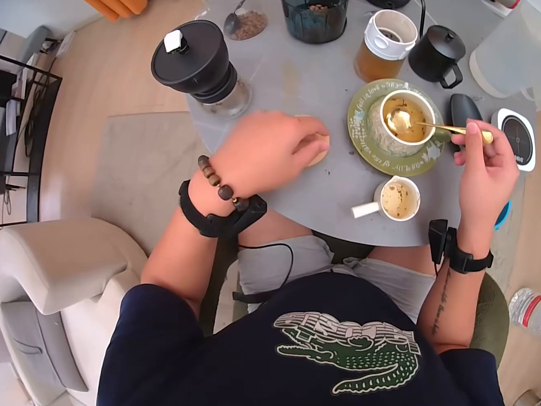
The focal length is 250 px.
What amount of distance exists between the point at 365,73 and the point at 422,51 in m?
0.127

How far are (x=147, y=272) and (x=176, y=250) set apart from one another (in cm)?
7.6

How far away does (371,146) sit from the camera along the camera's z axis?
350mm

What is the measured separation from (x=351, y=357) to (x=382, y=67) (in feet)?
1.397

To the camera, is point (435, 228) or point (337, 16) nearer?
point (435, 228)

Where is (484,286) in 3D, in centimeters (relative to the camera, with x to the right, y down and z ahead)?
(51.2, 18.9, 41.3)

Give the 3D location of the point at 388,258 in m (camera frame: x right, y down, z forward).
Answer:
(0.279, 0.128, 0.539)

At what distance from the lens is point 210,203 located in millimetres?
270

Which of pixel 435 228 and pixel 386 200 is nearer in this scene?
pixel 435 228

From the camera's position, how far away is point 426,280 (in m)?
0.453

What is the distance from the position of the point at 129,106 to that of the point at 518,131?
5.101 ft

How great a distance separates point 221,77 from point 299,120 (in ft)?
0.410

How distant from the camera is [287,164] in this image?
27.2 centimetres

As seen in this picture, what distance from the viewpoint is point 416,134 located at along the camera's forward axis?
1.094 feet

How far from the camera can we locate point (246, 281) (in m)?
0.567

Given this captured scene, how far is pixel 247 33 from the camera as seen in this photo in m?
0.397

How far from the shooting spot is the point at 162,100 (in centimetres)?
114.7

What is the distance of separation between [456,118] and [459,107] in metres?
0.028

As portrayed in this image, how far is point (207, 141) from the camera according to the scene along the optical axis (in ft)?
1.434

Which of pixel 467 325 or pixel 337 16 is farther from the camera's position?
pixel 337 16

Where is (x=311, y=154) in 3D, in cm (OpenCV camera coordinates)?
(4.9, -6.0, 30.2)
